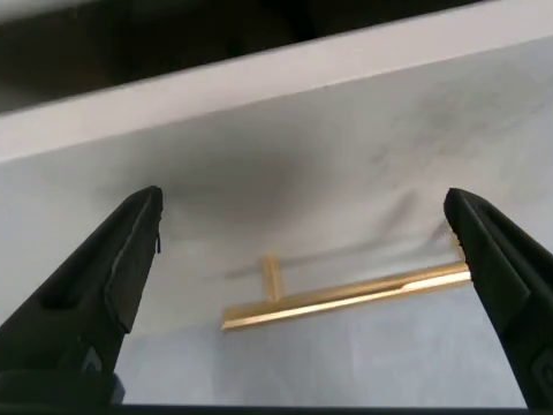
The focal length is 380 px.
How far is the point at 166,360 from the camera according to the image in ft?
2.17

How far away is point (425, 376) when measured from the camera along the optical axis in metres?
0.58

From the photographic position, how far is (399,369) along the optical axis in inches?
23.13

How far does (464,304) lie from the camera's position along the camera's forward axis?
2.019 feet

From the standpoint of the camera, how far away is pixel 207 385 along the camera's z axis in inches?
24.49

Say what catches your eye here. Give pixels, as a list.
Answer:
- gold handle [355,296]

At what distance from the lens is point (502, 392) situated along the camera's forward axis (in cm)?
55.1

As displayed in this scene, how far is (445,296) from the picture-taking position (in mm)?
626

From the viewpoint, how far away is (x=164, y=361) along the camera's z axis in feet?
2.17
